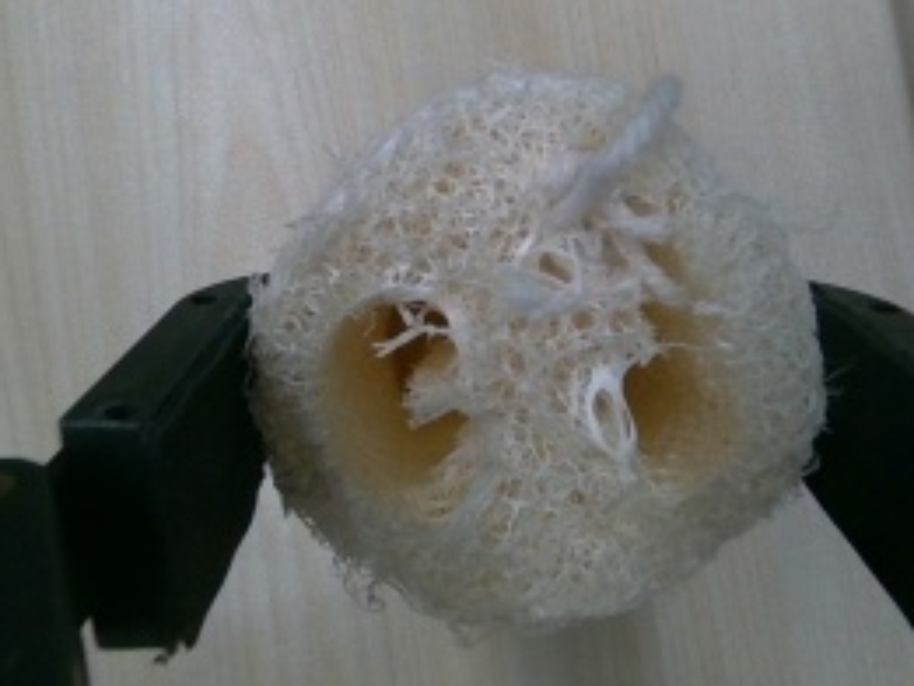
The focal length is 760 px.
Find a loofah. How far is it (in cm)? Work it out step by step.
Pixel: (541, 397)
Edges: (307, 520), (750, 200)
Span in pixels = √((750 − 307)² + (520 − 200)²) = 546 px
Actual span ≈ 5.3 cm
Distance from the camera = focal length × actual span ÷ span in pixels = 760 × 5.3 ÷ 546 = 7.4 cm
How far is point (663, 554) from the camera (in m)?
0.082
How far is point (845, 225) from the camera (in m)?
0.153
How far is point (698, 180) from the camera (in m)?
0.072
